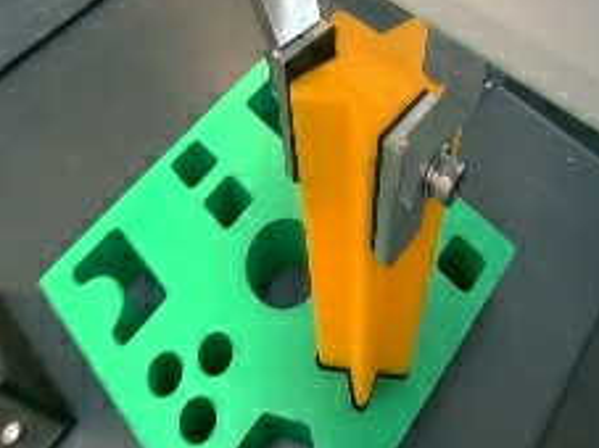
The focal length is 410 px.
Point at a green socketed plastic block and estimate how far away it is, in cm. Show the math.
Location: (172, 299)
Edges: (94, 227), (403, 439)
Apparent span = sqrt((403 - 94)^2 + (439 - 227)^2) = 375 px
True span: about 23.0 cm
Distance from the camera = focal length * true span / apparent span = 410 * 23.0 / 375 = 25.1 cm
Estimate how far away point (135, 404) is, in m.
0.240
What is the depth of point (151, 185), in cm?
29.4
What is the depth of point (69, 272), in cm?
27.1
